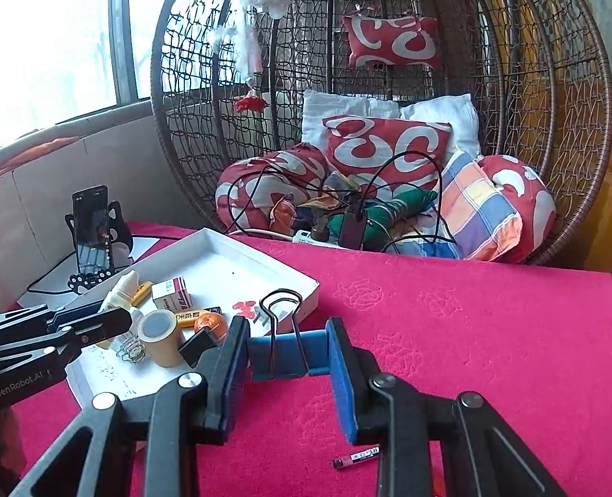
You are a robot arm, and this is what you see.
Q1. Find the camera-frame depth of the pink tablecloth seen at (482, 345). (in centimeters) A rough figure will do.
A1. The pink tablecloth seen at (482, 345) sits about 29 cm away.

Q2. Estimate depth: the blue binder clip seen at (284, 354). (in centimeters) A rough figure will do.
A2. 11 cm, roughly.

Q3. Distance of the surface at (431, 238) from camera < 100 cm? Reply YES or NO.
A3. YES

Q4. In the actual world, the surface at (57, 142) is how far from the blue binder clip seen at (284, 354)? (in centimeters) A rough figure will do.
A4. Close to 65 cm.

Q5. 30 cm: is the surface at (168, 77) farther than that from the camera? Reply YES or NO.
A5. YES

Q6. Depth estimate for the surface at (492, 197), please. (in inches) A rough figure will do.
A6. That's 17 in.

